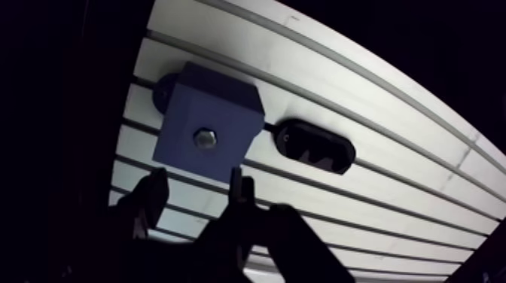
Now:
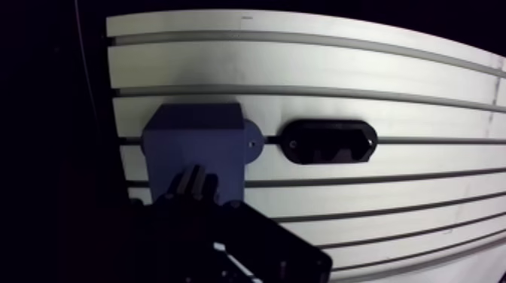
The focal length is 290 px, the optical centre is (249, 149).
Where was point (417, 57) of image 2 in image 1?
[413, 106]
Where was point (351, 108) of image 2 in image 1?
[343, 125]
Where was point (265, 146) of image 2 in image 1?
[262, 130]
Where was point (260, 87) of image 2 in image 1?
[278, 79]
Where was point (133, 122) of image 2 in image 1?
[153, 67]
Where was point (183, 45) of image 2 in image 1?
[230, 17]
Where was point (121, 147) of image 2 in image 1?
[132, 85]
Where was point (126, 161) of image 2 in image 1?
[130, 99]
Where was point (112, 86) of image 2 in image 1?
[148, 26]
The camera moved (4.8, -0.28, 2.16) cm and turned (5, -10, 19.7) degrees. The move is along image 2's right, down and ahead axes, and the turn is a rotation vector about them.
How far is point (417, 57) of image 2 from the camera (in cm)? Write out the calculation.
Match in image 1: (413, 106)
Lens distortion: too large to triangulate
Depth by eye: about 26.2 cm
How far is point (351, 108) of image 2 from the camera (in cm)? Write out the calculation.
Match in image 1: (343, 125)
Lens distortion: small
Corrected for the turn = (343, 125) rotated by (-5, 10, -19.7) degrees = (390, 108)
Parallax in x = 390 - 351 = 39 px
Pixels from centre = 390 - 249 = 141 px
Depth = (focal length * move right - pixels from centre * move ahead) / parallax = (290 * 4.8 - 141 * 2.16) / 39 = (1392 - 304.56) / 39 = 1087.44 / 39 = 27.9 cm
